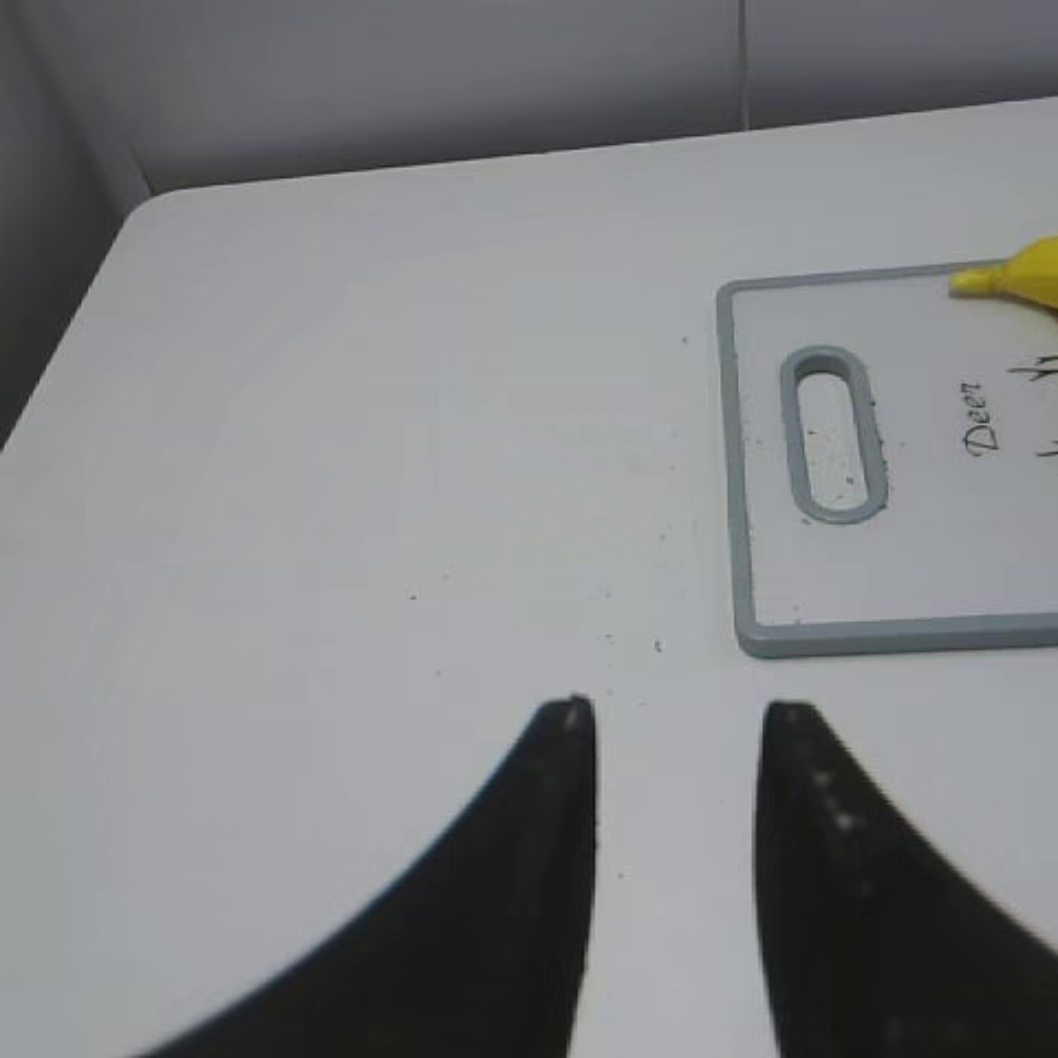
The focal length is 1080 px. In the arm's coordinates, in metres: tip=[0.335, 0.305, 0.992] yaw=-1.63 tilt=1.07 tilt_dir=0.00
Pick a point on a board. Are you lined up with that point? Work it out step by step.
Board: at (937, 585)
Spot straight below the gripper: below the image
Gap right in the image ≈ 0.078 m
Gap up in the image ≈ 0.189 m
Image right, in the arm's axes = (cos(yaw), sin(yaw)) = (cos(-1.63), sin(-1.63)) = (-0.059, -0.998)
Image up, in the arm's axes = (-sin(yaw), cos(yaw)) = (0.998, -0.059)
Move = gap right · image right + gap up · image up = 0.078 · (-0.059, -0.998) + 0.189 · (0.998, -0.059) = (0.184, -0.089) m
New position = tip + move = (0.335, 0.305) + (0.184, -0.089) = (0.519, 0.216) m
Length of the move = √(0.184² + (-0.089)²) = 0.204 m
Lined up (within 0.02 m)? 0.204 ≥ 0.02, so no
